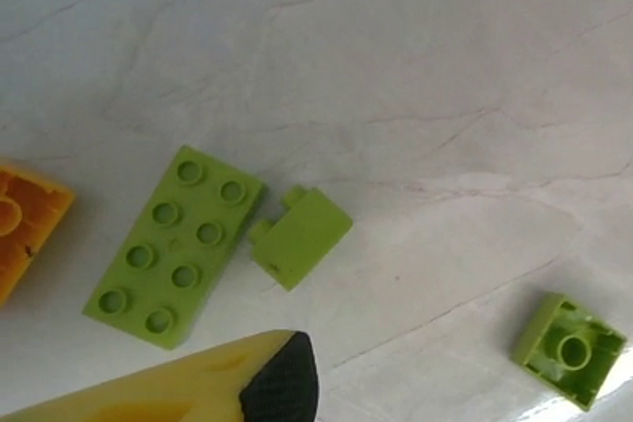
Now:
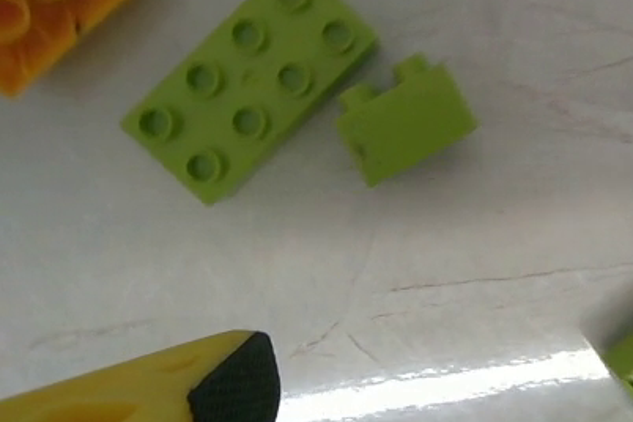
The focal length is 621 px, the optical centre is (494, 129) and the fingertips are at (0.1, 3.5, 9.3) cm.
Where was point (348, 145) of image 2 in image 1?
[264, 267]
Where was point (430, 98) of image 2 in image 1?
[314, 213]
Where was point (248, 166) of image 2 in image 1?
[193, 309]
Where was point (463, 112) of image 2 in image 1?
[342, 215]
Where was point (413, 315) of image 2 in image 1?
[356, 381]
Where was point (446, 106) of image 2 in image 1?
[327, 214]
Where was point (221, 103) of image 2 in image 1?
[158, 269]
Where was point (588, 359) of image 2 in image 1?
[499, 365]
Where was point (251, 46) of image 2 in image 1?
[170, 220]
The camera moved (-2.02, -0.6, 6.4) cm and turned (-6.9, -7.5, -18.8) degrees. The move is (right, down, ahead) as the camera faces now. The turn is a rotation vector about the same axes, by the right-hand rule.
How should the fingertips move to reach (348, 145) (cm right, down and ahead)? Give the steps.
Same point in image 1: (264, 267)
Lens distortion: small
Without the rotation = (264, 267) rotated by (6.9, 7.5, 18.8) degrees = (335, 124)
Shift in y = 124 − 145 = -21 px
Pixels from centre = 124 − 129 = -5 px
Depth = (focal length × move down − pixels from centre × move ahead) ÷ shift = (621 × (-0.6) − (-5) × 6.4) ÷ (-21) = (-372.6 − (-32)) ÷ (-21) = -340.6 ÷ (-21) = 16.2 cm
Right of the camera = (x − centre x) × depth ÷ focal length = (348 − 494) × 16.2 ÷ 621 = -3.8 cm
Down from the camera = (y − centre y) × depth ÷ focal length = (145 − 129) × 16.2 ÷ 621 = 0.4 cm
From the fingertips = (right, down, depth) − fingertips = (-3.8, 0.4, 16.2) − (0.1, 3.5, 9.3) = (-3.9, -3.1, 6.9) cm
Between the fingers? no
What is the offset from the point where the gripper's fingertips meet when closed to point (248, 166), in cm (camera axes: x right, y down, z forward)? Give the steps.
Same point in image 1: (193, 309)
Lens distortion: small
Without the rotation = (193, 309) rotated by (6.9, 7.5, 18.8) degrees = (265, 139)
Shift in y = 139 − 166 = -27 px
Pixels from centre = 139 − 129 = 10 px
Depth = (focal length × move down − pixels from centre × move ahead) ÷ shift = (621 × (-0.6) − 10 × 6.4) ÷ (-27) = (-372.6 − 64) ÷ (-27) = -436.6 ÷ (-27) = 16.2 cm
Right of the camera = (x − centre x) × depth ÷ focal length = (248 − 494) × 16.2 ÷ 621 = -6.4 cm
Down from the camera = (y − centre y) × depth ÷ focal length = (166 − 129) × 16.2 ÷ 621 = 1.0 cm
From the fingertips = (right, down, depth) − fingertips = (-6.4, 1.0, 16.2) − (0.1, 3.5, 9.3) = (-6.5, -2.5, 6.9) cm
Between the fingers? no
